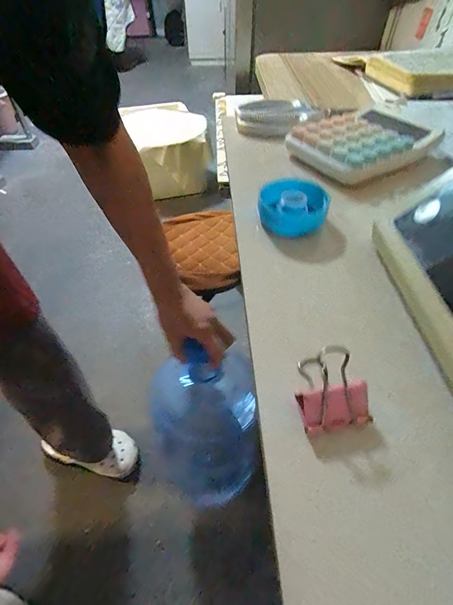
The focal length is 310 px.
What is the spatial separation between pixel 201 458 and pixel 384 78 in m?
1.089

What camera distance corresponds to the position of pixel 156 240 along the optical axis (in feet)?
1.459

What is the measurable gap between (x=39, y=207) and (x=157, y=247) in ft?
7.394

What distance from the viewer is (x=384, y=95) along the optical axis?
1.705 feet

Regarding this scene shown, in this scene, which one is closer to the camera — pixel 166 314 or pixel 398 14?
pixel 166 314

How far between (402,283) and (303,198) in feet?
0.346

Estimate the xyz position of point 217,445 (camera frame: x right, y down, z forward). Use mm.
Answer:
(-30, 497, 1079)

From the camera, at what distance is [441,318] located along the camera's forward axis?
0.528 feet

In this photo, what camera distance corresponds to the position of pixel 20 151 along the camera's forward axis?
223.3 centimetres

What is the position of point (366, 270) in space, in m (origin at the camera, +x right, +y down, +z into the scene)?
(0.102, -0.023, 0.226)

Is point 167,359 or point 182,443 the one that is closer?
point 182,443

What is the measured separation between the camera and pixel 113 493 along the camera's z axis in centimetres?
87.9

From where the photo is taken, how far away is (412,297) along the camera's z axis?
0.182 metres

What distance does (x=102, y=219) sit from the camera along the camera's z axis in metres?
2.392

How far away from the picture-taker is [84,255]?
7.372 ft

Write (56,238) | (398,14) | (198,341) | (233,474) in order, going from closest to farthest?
(198,341) < (233,474) < (398,14) < (56,238)

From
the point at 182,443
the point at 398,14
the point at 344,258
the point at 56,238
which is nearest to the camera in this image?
the point at 344,258

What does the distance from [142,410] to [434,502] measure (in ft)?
3.685

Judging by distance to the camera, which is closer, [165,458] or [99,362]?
[165,458]

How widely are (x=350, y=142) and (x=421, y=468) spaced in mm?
288

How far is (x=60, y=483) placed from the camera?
2.767 feet

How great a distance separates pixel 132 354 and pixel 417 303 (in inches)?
45.59

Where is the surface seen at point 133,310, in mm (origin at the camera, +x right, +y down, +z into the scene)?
(-372, 31, 1237)
